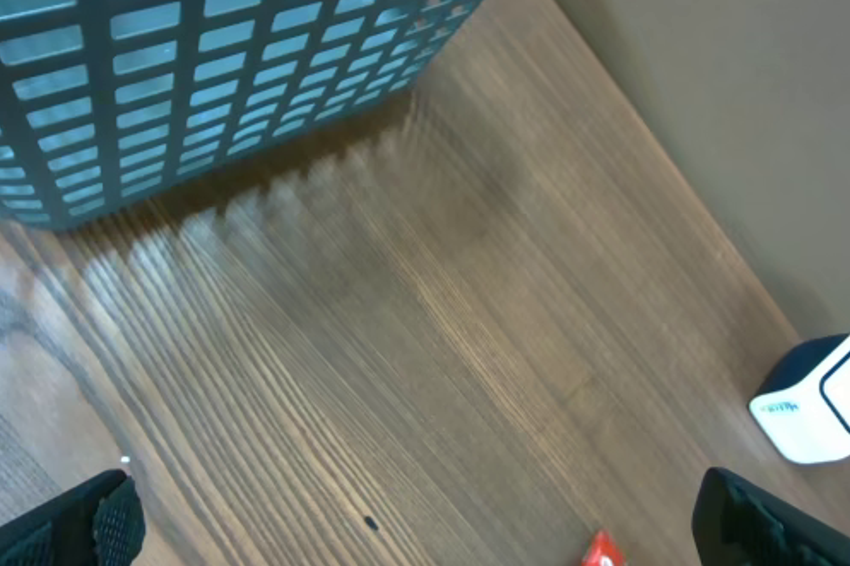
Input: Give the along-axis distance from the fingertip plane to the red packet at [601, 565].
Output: 240 millimeters
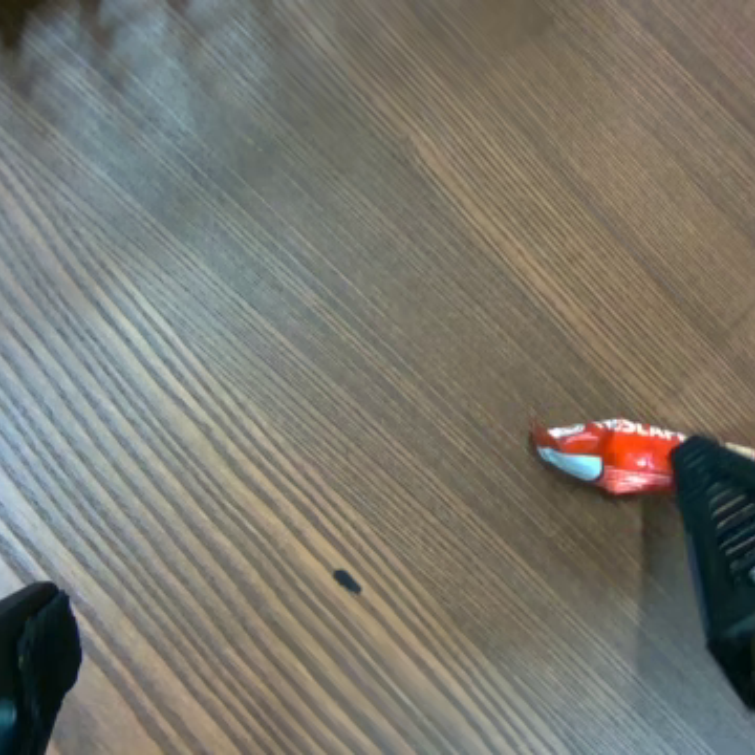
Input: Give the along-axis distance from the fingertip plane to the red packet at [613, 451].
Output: 163 millimeters
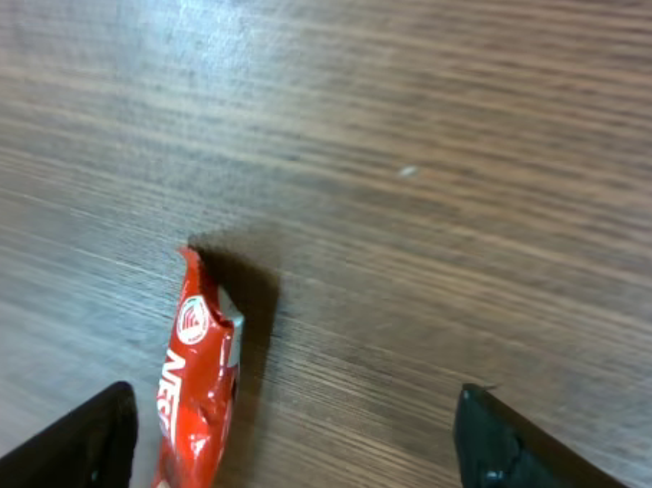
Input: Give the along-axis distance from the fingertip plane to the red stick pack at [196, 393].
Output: 34 millimeters
